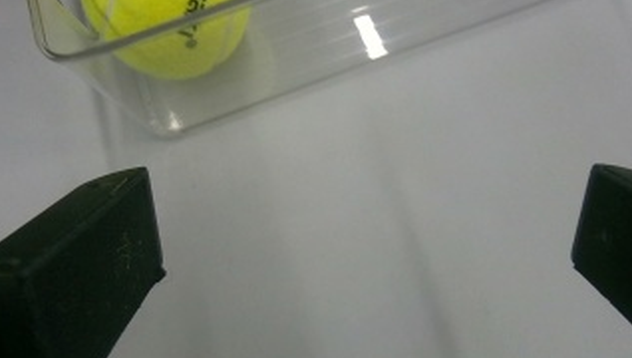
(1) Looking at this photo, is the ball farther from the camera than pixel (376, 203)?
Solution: no
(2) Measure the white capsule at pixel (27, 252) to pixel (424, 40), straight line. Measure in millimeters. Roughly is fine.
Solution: can't see any white capsule
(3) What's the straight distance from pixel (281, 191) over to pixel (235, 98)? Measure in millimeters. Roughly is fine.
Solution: 54
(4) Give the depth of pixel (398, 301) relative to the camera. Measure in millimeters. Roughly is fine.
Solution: 184
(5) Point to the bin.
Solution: (412, 20)
